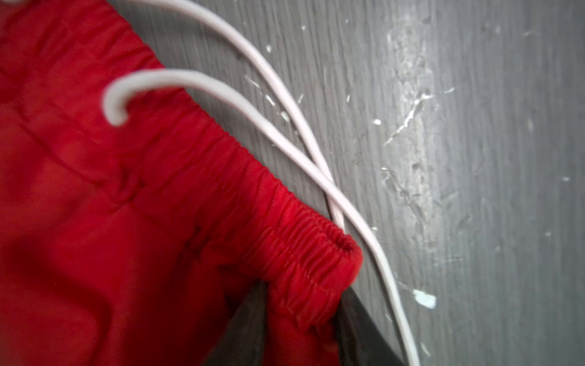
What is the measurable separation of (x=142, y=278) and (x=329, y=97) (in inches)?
4.15

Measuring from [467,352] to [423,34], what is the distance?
0.131 meters

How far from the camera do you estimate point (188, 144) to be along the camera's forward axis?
79 mm

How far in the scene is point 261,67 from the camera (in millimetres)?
84

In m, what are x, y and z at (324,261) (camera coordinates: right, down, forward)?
(0.010, 0.030, 0.078)

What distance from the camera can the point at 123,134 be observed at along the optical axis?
7.8cm

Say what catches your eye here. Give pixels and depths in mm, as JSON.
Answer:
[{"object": "gathered waistband", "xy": [221, 177], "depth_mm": 81}]

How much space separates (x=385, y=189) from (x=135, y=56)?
110 millimetres

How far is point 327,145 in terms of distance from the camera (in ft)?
0.290

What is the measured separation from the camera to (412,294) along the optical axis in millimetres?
93

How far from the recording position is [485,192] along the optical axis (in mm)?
85

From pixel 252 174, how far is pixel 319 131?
1.31 inches

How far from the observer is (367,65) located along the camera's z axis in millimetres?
83

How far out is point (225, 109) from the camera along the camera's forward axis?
88 millimetres

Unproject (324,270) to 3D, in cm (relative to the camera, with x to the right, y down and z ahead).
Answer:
(1.0, 3.3, 7.7)
